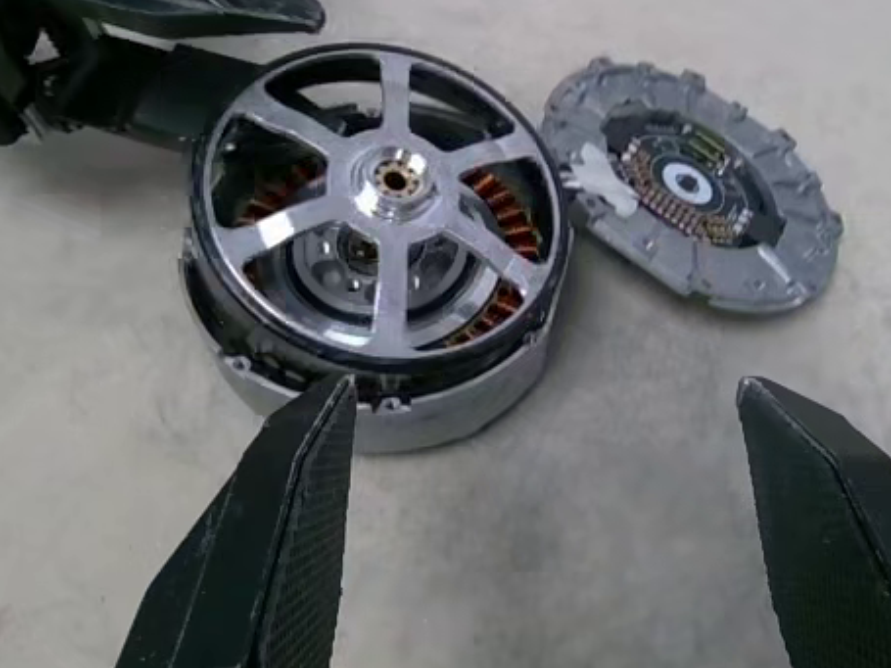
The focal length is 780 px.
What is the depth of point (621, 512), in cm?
17.3
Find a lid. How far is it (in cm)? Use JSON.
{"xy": [702, 202], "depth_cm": 20.8}
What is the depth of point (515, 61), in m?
0.26
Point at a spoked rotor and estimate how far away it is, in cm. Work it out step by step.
Pixel: (380, 224)
Endpoints: (190, 200), (561, 293)
Size in the image = √((561 − 190)² + (293 − 200)²) = 382 px
Actual size ≈ 8.0 cm
Depth = focal length × actual size ÷ size in the image = 780 × 8.0 ÷ 382 = 16.3 cm
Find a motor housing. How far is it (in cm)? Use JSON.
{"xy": [437, 392], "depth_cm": 15.7}
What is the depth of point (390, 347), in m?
0.15
